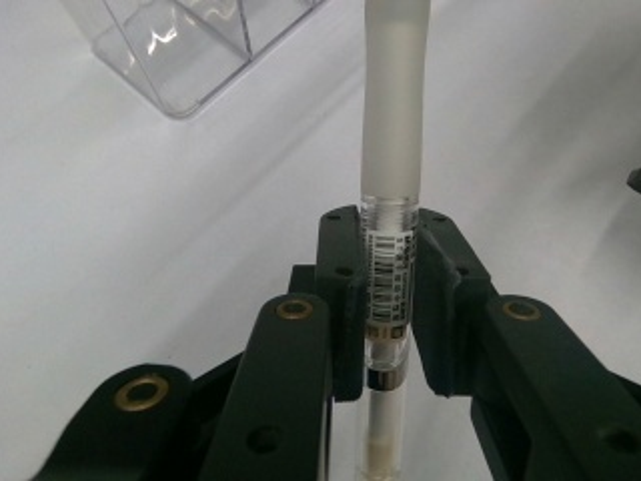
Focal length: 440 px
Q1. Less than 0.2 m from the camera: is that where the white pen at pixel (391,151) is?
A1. yes

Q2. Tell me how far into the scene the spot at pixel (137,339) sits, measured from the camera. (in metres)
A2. 0.159

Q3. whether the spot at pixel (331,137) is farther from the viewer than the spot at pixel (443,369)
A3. yes

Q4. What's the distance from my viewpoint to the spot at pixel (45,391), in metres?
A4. 0.154

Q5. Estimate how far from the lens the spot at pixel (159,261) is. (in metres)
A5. 0.168

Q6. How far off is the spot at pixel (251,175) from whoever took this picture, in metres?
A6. 0.180

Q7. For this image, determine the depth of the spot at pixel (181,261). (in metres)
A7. 0.168

